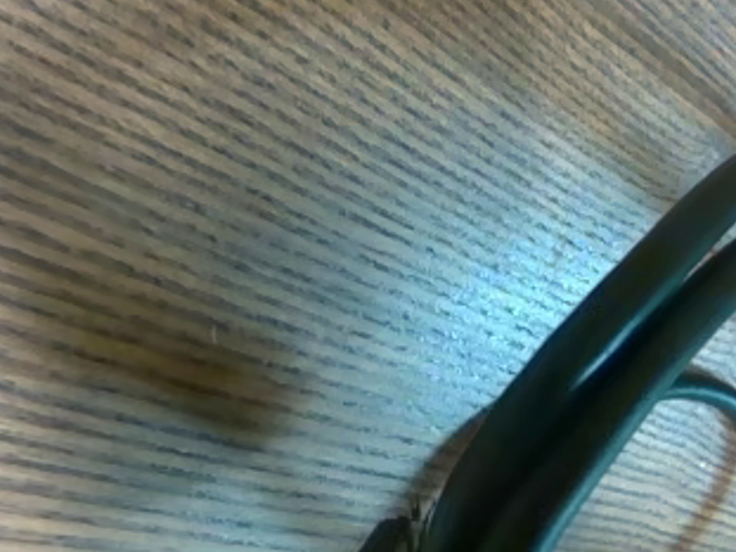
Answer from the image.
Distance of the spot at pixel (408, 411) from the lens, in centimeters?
Somewhere near 11.5cm.
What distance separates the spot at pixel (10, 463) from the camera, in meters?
Maybe 0.091m.
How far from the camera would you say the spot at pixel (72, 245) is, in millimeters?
Estimated at 86mm.
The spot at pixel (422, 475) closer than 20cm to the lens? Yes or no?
yes
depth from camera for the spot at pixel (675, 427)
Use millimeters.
Maybe 148mm.
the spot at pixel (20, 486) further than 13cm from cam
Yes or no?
no
